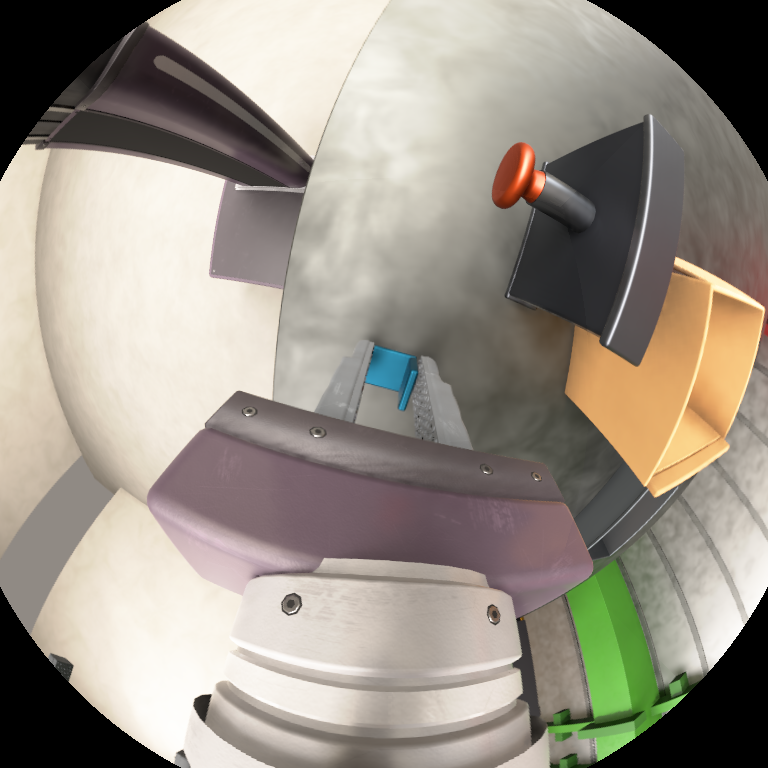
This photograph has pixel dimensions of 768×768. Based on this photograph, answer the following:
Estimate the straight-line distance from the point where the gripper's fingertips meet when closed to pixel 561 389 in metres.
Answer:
0.155

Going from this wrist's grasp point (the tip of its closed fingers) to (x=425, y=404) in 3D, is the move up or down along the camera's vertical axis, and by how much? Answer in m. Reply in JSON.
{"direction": "down", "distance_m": 0.025}

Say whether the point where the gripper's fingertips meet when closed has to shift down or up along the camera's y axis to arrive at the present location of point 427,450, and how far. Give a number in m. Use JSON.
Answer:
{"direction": "down", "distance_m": 0.033}

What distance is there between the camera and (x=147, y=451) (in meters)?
1.535

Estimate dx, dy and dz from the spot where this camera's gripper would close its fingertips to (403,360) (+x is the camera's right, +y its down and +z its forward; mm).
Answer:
(8, -3, 5)

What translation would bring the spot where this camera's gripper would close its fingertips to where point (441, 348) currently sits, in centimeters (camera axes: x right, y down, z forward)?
(3.6, -1.2, 0.4)

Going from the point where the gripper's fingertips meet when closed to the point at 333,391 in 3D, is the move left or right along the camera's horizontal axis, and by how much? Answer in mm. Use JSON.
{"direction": "left", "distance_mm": 28}

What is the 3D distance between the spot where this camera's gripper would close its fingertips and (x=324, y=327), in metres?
0.058

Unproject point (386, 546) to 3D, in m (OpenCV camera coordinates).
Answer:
(0.000, 0.031, 0.043)

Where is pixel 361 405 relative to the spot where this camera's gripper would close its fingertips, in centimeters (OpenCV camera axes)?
(-2.5, 3.2, 3.0)

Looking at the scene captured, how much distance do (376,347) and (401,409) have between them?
0.048m

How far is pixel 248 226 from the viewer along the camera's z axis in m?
0.631

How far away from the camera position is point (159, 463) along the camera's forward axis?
1581 millimetres

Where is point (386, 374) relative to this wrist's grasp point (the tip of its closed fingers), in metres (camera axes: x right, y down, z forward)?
(-0.005, 0.007, 0.011)

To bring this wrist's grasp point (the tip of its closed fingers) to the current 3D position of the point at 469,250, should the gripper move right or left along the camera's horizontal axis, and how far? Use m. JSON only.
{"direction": "right", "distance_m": 0.051}

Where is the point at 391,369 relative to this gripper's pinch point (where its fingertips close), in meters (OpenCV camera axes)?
(-0.001, 0.003, 0.009)

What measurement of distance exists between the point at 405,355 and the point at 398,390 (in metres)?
0.029

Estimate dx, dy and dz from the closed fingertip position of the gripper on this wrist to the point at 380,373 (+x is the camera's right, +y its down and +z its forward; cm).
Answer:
(-0.9, 0.6, 1.1)

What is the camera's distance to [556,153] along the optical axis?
0.361 ft

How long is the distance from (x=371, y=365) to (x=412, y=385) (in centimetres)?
4.0
